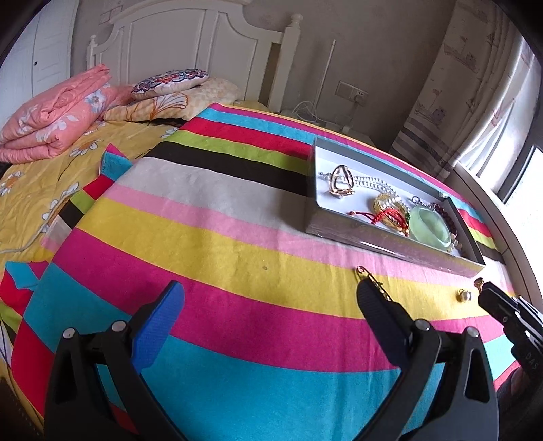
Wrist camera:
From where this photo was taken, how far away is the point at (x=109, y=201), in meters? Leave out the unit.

0.165

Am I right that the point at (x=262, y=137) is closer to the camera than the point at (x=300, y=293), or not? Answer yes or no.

No

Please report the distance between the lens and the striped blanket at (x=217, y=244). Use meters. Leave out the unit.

0.163

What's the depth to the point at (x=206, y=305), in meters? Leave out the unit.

0.127

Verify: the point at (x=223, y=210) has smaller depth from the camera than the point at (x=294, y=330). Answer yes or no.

No

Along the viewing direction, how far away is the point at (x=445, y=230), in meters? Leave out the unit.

0.223

